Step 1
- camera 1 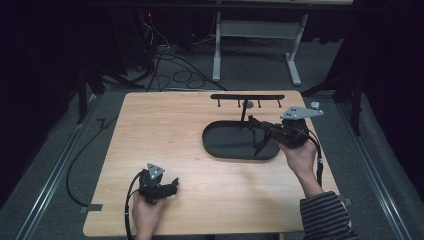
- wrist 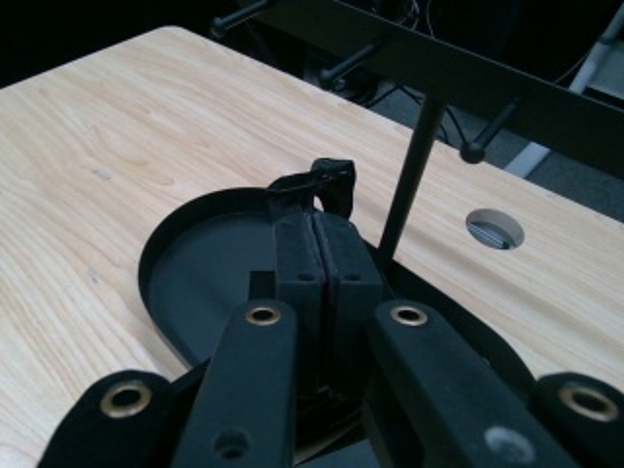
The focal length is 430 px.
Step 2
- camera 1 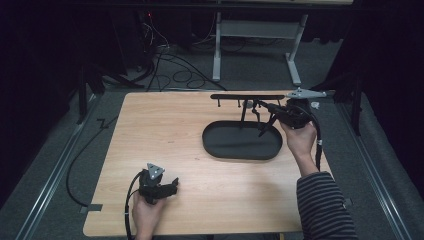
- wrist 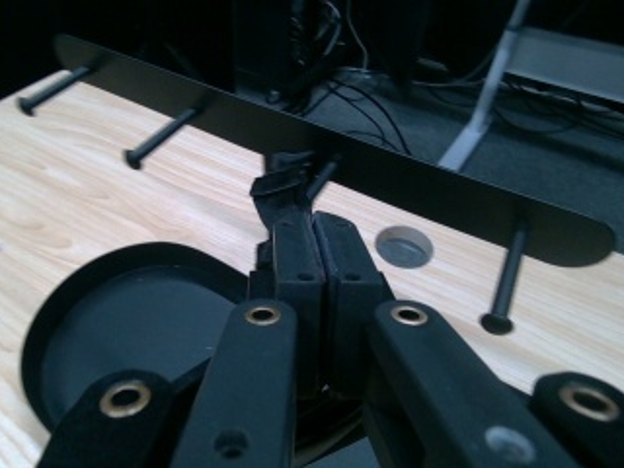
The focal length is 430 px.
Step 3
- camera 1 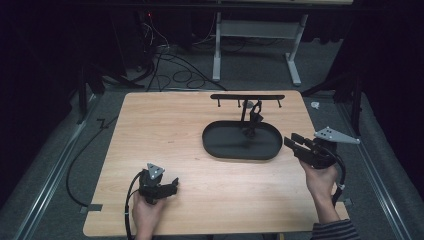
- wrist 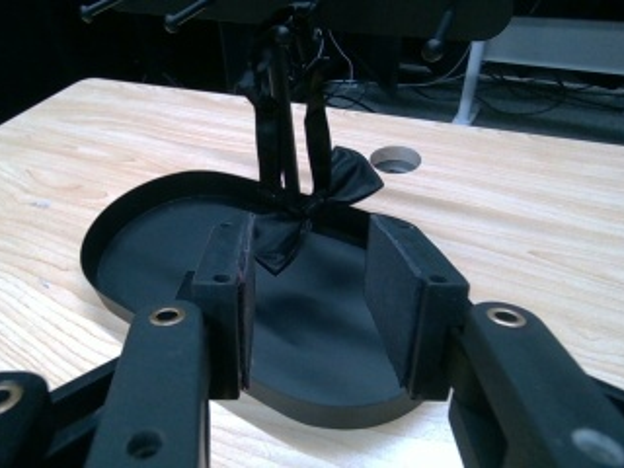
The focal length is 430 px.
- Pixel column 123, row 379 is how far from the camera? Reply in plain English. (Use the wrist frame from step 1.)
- About 5.9 centimetres from the camera.
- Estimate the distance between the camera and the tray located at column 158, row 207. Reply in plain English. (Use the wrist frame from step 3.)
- Looks like 39.4 centimetres.
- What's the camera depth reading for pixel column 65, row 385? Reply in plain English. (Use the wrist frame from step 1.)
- Maybe 26.2 centimetres.
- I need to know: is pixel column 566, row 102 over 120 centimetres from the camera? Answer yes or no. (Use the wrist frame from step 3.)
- yes
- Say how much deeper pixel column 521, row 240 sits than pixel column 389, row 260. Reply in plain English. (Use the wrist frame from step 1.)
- Pixel column 521, row 240 is farther by 8.8 centimetres.
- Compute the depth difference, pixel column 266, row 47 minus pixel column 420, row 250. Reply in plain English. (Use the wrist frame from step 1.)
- 113.1 centimetres, approximately.
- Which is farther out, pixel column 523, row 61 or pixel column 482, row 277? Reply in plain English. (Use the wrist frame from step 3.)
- Pixel column 523, row 61 lies farther out.
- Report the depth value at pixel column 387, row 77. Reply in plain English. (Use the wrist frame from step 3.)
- 182.1 centimetres from the camera.
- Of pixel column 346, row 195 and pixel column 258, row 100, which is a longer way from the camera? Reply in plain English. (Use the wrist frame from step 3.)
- I'd go with pixel column 346, row 195.
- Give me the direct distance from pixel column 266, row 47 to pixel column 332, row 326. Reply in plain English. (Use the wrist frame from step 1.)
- Estimated: 157.6 centimetres.
